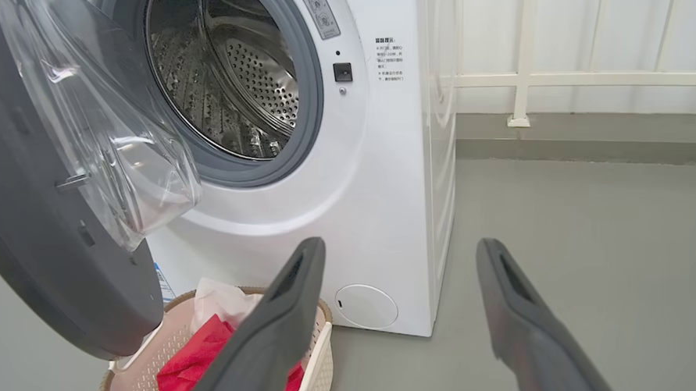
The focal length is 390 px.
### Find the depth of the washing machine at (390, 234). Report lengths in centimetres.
About 56.8 cm

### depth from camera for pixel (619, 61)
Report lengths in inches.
About 45.6 in

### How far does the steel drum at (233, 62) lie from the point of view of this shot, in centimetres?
About 96.3 cm

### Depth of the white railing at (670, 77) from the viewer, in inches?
About 43.1 in

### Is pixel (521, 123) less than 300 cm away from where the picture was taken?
Yes

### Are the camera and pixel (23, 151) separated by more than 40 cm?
No

